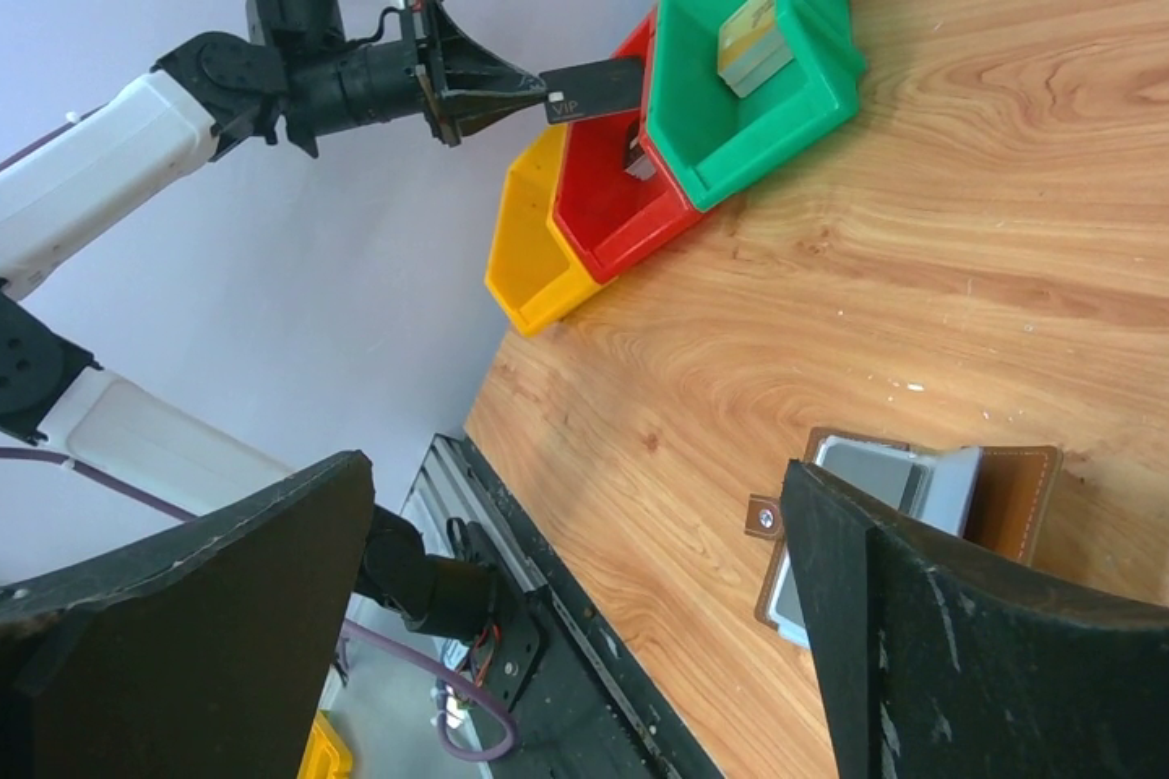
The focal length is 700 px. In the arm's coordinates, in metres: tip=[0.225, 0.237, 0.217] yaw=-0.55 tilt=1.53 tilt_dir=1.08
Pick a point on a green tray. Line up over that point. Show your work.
Green tray: pixel (773, 120)
Spot straight below the gripper: (1043, 635)
Offset right in the picture: about -0.027 m
Offset up in the picture: about 0.300 m
Picture right, in the arm's axes = (cos(yaw), sin(yaw)) = (cos(-0.55), sin(-0.55)) = (0.853, -0.523)
Picture up, in the arm's axes = (-sin(yaw), cos(yaw)) = (0.523, 0.853)
Move = offset right * picture right + offset up * picture up = -0.027 * (0.853, -0.523) + 0.300 * (0.523, 0.853) = (0.134, 0.270) m
Goal = tip + move = (0.225, 0.237) + (0.134, 0.270) = (0.359, 0.507) m
Length of the move = sqrt(0.134^2 + 0.270^2) = 0.301 m
Already lined up (within 0.02 m)? 0.301 >= 0.02, so no
